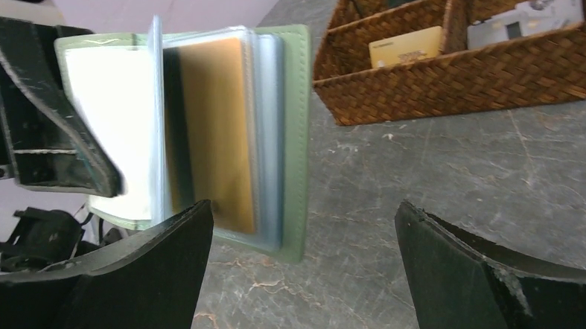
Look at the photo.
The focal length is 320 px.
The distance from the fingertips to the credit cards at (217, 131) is 2.0 inches.
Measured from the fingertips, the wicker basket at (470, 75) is 8.7 inches away.
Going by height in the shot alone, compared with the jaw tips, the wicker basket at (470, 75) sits higher.
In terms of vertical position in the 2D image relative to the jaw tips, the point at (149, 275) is further down.
